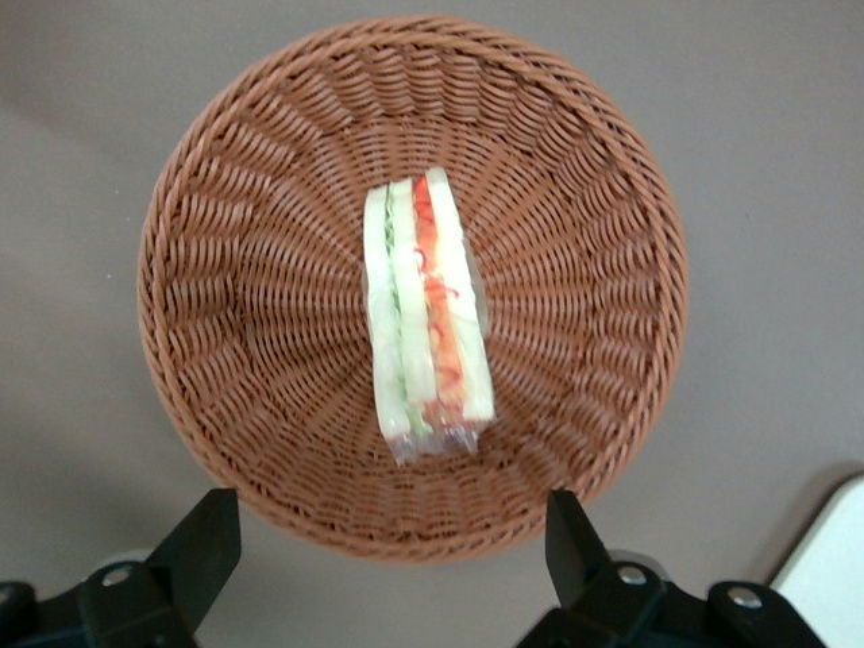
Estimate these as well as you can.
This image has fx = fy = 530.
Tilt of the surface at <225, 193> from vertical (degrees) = 29
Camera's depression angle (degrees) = 81
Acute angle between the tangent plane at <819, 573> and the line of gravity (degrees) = 89
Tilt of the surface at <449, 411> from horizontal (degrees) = 21
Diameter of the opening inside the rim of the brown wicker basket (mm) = 272
